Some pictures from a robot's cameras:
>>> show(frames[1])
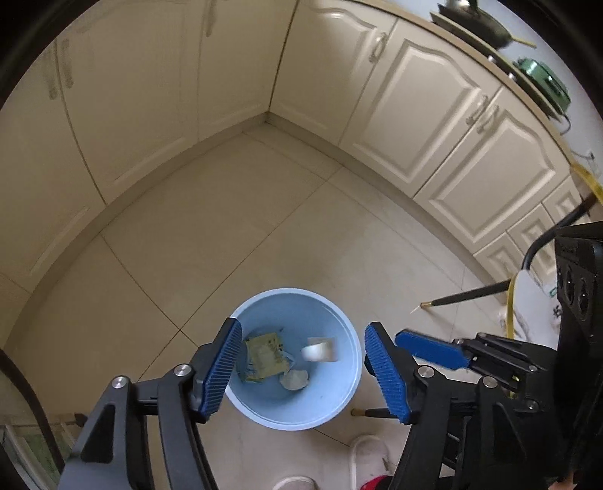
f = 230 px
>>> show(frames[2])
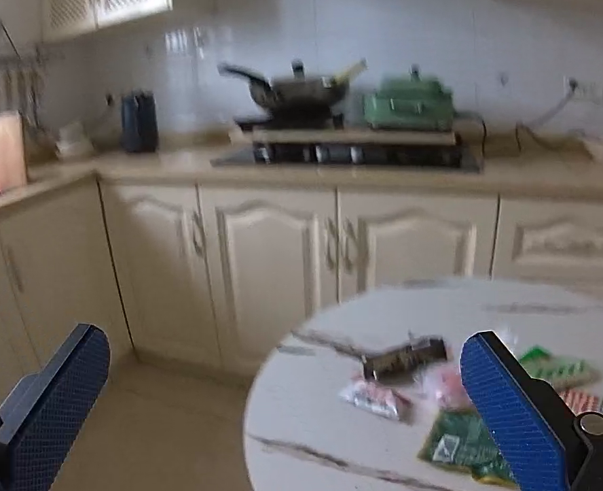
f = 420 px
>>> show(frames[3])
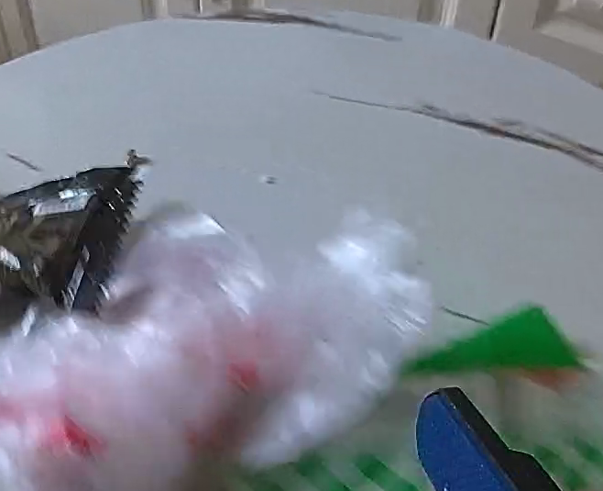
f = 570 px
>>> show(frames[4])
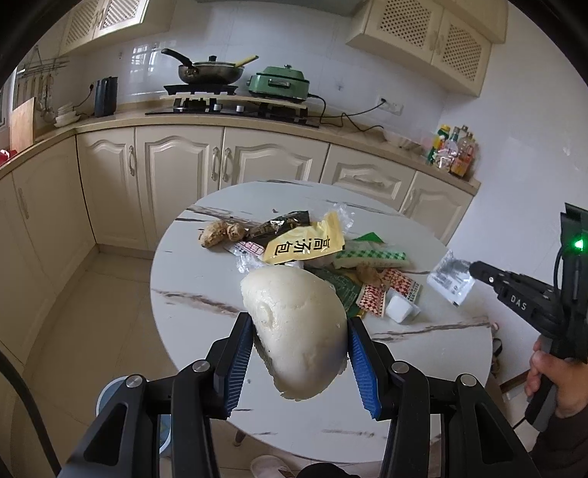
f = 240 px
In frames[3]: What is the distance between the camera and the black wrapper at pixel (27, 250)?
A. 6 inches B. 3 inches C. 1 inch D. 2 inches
A

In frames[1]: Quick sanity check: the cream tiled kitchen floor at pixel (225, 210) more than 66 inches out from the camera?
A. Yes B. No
B

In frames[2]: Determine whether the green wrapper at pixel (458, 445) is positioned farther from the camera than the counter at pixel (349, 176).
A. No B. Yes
A

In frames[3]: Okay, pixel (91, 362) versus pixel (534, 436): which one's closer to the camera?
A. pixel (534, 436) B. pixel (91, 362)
B

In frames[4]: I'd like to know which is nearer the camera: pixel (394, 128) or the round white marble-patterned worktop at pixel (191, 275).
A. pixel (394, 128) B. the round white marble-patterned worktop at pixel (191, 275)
B

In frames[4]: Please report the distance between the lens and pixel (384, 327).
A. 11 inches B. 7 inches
A

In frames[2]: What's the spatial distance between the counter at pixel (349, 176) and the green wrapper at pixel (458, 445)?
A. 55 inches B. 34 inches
B

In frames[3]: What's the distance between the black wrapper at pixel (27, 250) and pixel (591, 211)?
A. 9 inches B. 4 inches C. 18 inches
A

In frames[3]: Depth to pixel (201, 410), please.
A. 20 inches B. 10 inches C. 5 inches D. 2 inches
C

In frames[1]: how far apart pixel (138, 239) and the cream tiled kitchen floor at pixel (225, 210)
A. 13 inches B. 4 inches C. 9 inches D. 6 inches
A

